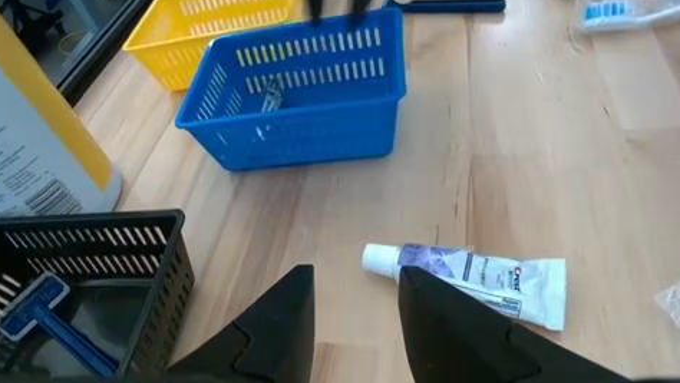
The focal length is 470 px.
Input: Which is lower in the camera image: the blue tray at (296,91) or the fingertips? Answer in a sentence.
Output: In the camera image, the fingertips appear lower than the blue tray at (296,91).
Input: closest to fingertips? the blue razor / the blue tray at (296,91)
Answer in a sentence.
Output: Relative to the fingertips, the closer of the blue razor and the blue tray is the blue razor.
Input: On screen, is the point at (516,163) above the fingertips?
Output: Yes.
